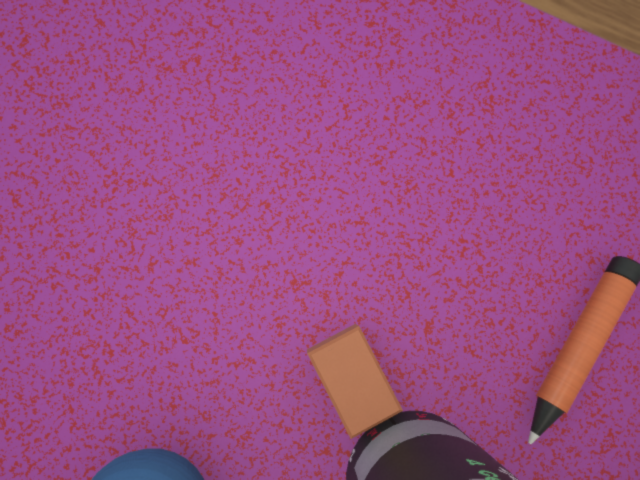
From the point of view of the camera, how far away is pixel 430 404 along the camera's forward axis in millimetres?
261

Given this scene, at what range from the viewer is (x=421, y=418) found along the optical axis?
0.786 ft

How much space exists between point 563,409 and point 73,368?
23.6 cm

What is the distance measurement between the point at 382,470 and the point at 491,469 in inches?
1.71

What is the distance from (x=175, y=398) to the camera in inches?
10.07

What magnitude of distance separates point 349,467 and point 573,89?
22.5 centimetres

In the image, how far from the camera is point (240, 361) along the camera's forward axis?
0.259 metres

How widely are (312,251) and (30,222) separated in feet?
0.463

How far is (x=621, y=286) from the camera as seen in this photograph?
255 millimetres

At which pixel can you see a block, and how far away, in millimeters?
(354, 380), 241 millimeters

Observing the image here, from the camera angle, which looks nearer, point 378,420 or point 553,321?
point 378,420

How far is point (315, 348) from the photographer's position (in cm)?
24.5

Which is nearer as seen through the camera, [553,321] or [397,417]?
[397,417]

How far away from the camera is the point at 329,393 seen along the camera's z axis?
0.240 metres

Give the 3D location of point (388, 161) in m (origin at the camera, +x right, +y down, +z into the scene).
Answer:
(0.035, -0.041, 0.272)

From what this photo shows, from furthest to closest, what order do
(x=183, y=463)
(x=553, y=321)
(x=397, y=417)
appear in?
(x=553, y=321) → (x=397, y=417) → (x=183, y=463)

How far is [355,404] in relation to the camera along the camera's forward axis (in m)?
0.240

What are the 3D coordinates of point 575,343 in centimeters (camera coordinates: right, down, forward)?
(12.4, 5.0, 25.4)
